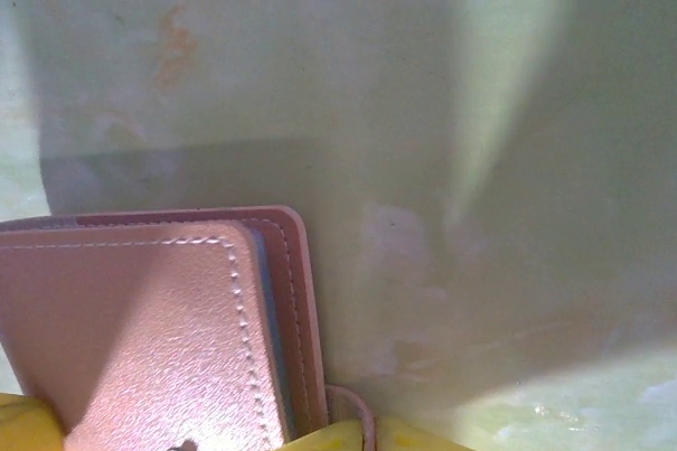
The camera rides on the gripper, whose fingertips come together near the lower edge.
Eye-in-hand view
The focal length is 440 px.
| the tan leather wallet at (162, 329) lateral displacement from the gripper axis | 4 cm left |
